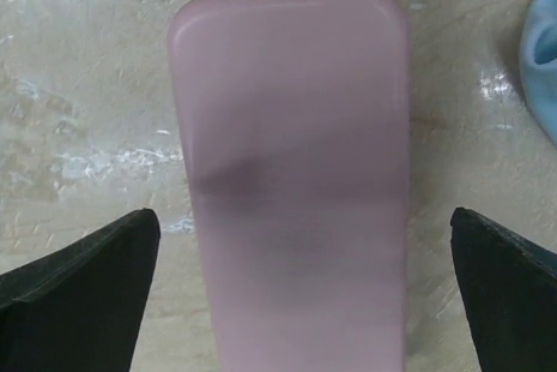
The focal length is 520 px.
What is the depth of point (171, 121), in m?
0.189
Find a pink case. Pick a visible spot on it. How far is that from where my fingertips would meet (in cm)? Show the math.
Where the fingertips would meet: at (300, 252), depth ≈ 14.8 cm
Pink case: at (291, 51), depth ≈ 14.3 cm
Ahead = object depth − fingertip depth = 14.3 − 14.8 = -0.5 cm
Right of the fingertips ≈ -0.2 cm
Down from the fingertips ≈ -5.6 cm
Straight-line distance = √(ahead² + right² + down²) = √((-0.5)² + (-0.2)² + (-5.6)²) = 5.6 cm
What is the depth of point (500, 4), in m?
0.160
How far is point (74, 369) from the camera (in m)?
0.097
